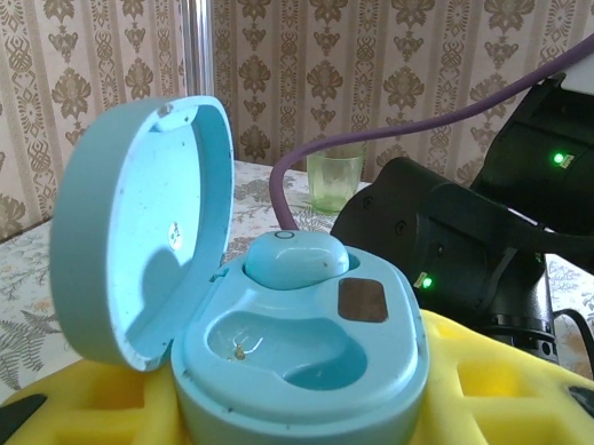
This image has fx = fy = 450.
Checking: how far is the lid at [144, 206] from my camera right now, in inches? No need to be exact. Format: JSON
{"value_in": 3}
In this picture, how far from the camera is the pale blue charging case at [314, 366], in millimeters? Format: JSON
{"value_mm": 72}
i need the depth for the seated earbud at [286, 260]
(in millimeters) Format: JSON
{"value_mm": 93}
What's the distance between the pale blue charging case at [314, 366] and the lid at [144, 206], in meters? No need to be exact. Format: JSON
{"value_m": 0.04}
